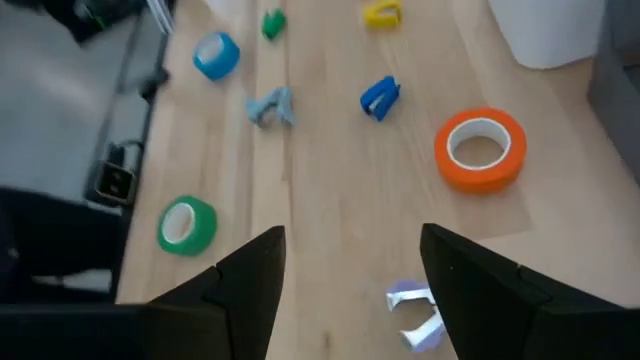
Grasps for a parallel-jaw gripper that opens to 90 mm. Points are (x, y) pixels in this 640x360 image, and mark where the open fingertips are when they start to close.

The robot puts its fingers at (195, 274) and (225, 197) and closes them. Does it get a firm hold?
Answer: No

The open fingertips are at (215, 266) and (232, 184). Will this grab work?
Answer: No

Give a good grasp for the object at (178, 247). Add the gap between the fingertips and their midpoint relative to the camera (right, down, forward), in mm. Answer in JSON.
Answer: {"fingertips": [[175, 265], [207, 192]], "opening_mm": 84, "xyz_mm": [-141, 50, 352]}

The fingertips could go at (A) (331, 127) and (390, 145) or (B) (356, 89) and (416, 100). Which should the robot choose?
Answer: B

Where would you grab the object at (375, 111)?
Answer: [[352, 132], [408, 67]]

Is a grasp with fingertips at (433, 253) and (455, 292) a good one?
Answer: No

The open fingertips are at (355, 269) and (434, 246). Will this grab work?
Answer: No

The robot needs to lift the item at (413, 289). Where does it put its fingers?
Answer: [[374, 290], [447, 301]]

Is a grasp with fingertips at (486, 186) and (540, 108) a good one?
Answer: No

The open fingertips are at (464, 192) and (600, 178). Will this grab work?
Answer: No

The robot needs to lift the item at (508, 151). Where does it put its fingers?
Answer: [[423, 158], [540, 151]]

